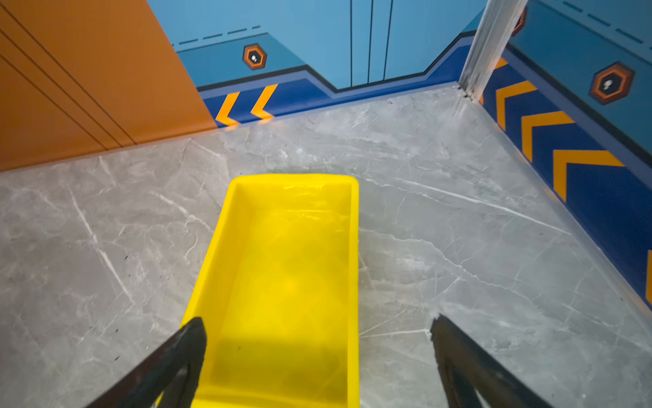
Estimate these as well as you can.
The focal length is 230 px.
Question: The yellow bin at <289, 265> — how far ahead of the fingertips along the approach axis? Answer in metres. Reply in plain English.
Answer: Moving straight along its axis, the tool tip reaches the level of the yellow bin at <289, 265> after 0.185 meters.

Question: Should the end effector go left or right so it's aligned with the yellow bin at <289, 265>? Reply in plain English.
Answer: The yellow bin at <289, 265> lies to the gripper's left.

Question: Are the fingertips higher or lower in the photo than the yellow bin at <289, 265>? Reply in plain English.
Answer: The fingertips are lower in the photo.

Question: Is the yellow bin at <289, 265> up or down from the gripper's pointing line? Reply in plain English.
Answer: In the gripper's own frame, pointing straight at the yellow bin at <289, 265> requires the gripper to move down.

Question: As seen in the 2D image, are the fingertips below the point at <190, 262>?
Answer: Yes.

